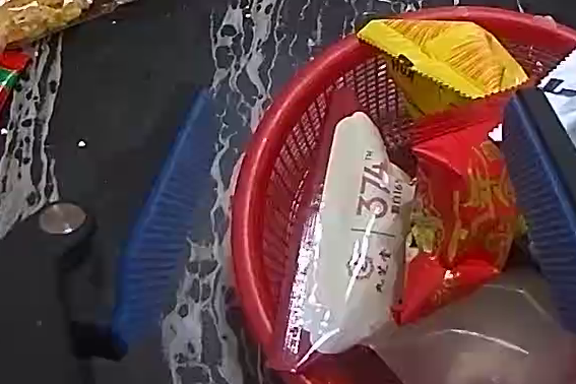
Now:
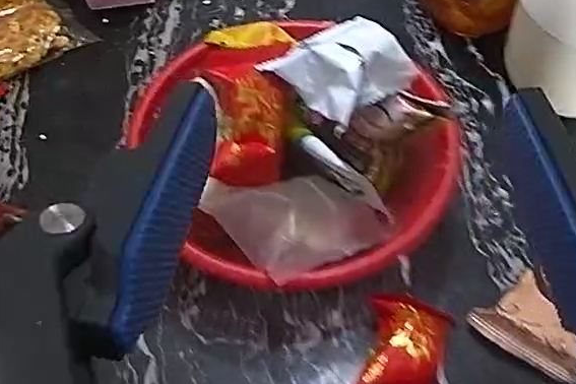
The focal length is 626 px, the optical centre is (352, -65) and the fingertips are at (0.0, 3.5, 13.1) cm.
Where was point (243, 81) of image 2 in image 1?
[475, 167]
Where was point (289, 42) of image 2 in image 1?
[530, 78]
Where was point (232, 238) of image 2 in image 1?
[396, 378]
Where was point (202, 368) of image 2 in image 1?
out of view
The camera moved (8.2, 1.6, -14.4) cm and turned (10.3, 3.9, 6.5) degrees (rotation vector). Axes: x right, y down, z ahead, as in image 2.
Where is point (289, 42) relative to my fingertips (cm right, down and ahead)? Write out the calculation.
In image 1: (530, 78)
Lens distortion: small
Without the rotation = (530, 78) rotated by (-10.3, -3.9, -6.5) degrees = (515, 179)
Disparity in x = 515 − 289 = 226 px
Pixels from centre = 515 − 352 = 163 px
Depth = (focal length × move right − pixels from centre × move ahead) / disparity = (626 × 8.2 − 163 × (-14.4)) / 226 = (5133.2 − (-2347.2)) / 226 = 7480.4 / 226 = 33.1 cm
Right of the camera = (x − centre x) × depth / focal length = (289 − 352) × 33.1 / 626 = -3.3 cm
Down from the camera = (y − centre y) × depth / focal length = (42 − (-65)) × 33.1 / 626 = 5.7 cm
Offset = (right, down, depth) − fingertips = (-3.3, 5.7, 33.1) − (0.0, 3.5, 13.1) = (-3.3, 2.2, 20.0) cm
Would closing now pinch that exact spot? no
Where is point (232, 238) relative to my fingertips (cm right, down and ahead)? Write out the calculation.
In image 1: (396, 378)
Lens distortion: too large to triangulate
Depth ≈ 27.3 cm
Right of the camera ≈ -5.8 cm
Down from the camera ≈ 14.6 cm
Offset = (right, down, depth) − fingertips = (-5.8, 14.6, 27.3) − (0.0, 3.5, 13.1) = (-5.8, 11.1, 14.2) cm
Would closing now pinch that exact spot? no
